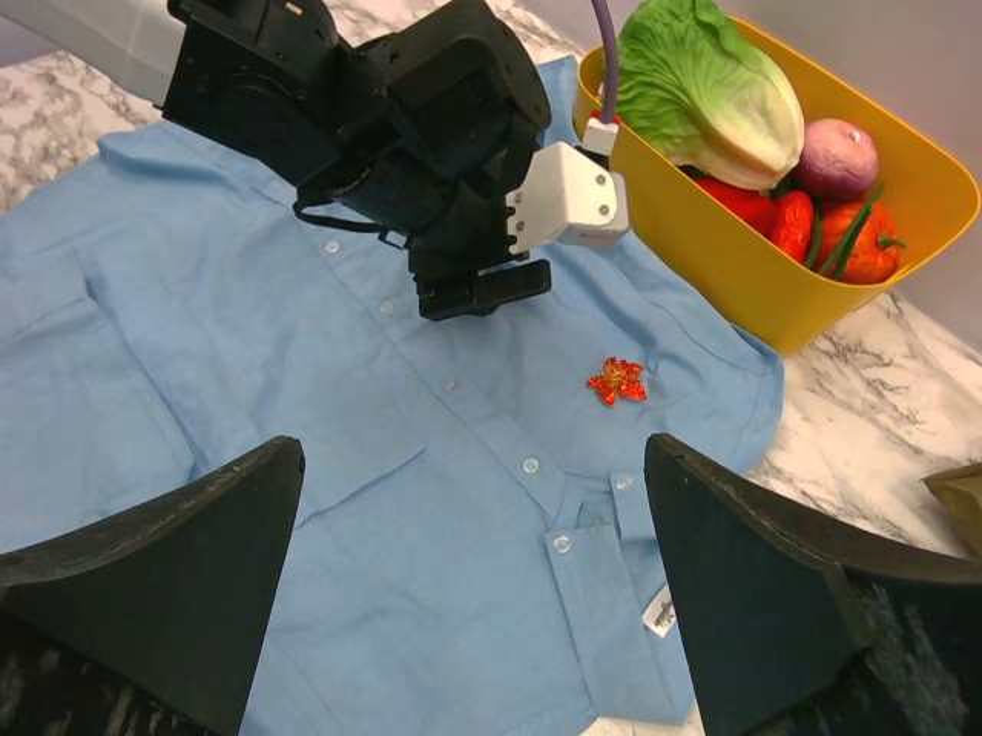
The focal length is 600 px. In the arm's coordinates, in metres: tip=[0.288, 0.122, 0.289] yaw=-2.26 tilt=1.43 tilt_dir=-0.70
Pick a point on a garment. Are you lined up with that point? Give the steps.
Garment: at (471, 574)
Going straight down, the gripper lands at: (447, 630)
Offset right in the image ≈ 0.015 m
Offset up in the image ≈ 0.034 m
Image right, in the arm's axes = (cos(yaw), sin(yaw)) = (cos(-2.26), sin(-2.26)) = (-0.636, -0.772)
Image up, in the arm's axes = (-sin(yaw), cos(yaw)) = (0.772, -0.636)
Move = offset right × image right + offset up × image up = 0.015 × (-0.636, -0.772) + 0.034 × (0.772, -0.636) = (0.017, -0.033) m
Target = tip + move = (0.288, 0.122) + (0.017, -0.033) = (0.305, 0.089) m
Length of the move = √(0.017² + (-0.033)²) = 0.037 m
Lined up (within 0.02 m)? 0.037 ≥ 0.02, so no
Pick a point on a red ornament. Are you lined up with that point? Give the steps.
Red ornament: at (619, 379)
Going straight down, the gripper lands at: (447, 630)
Offset right in the image ≈ 0.128 m
Offset up in the image ≈ 0.183 m
Image right, in the arm's axes = (cos(yaw), sin(yaw)) = (cos(-2.26), sin(-2.26)) = (-0.636, -0.772)
Image up, in the arm's axes = (-sin(yaw), cos(yaw)) = (0.772, -0.636)
Move = offset right × image right + offset up × image up = 0.128 × (-0.636, -0.772) + 0.183 × (0.772, -0.636) = (0.060, -0.215) m
Target = tip + move = (0.288, 0.122) + (0.060, -0.215) = (0.348, -0.093) m
Length of the move = √(0.060² + (-0.215)²) = 0.223 m
Lined up (within 0.02 m)? 0.223 ≥ 0.02, so no
